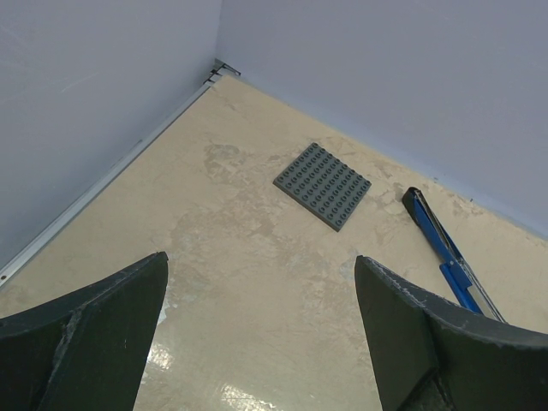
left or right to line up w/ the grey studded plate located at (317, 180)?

Confirmed: right.

